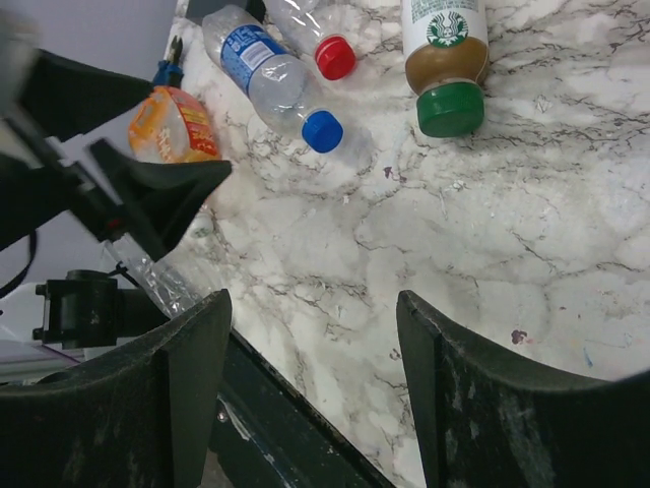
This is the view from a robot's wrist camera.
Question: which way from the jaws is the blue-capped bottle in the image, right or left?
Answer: left

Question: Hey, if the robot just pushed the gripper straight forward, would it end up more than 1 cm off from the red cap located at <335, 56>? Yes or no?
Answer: yes

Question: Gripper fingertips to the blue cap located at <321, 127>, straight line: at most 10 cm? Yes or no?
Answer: no

